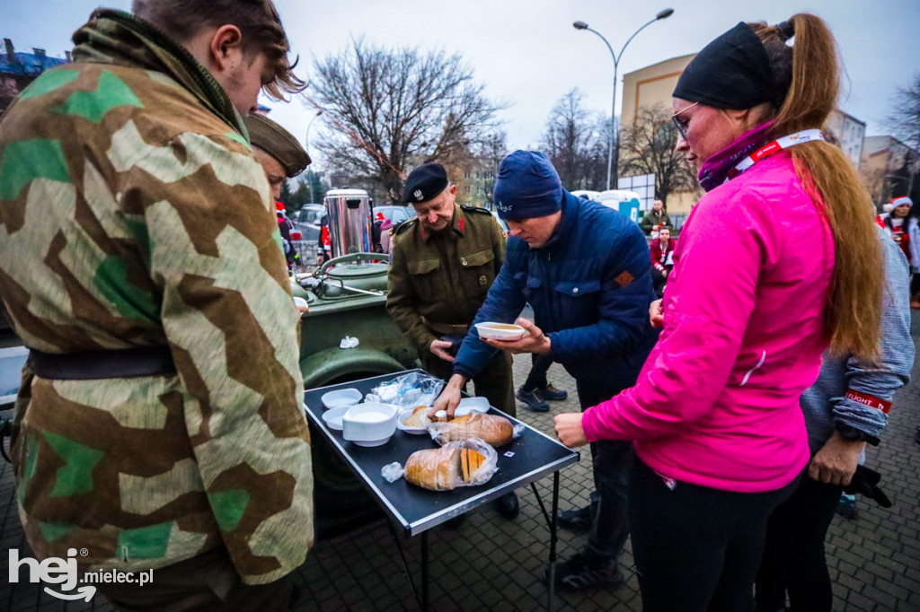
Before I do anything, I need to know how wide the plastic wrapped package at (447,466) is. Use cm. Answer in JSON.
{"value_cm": 11.7}

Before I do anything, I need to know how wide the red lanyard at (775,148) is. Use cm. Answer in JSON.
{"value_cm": 1.9}

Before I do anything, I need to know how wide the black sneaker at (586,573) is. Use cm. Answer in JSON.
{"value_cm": 12.0}

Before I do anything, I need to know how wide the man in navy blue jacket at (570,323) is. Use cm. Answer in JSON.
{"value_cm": 59.0}

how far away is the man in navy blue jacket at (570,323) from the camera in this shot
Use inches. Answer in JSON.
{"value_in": 70.4}

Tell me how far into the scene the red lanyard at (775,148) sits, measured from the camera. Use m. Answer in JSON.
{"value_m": 1.036}

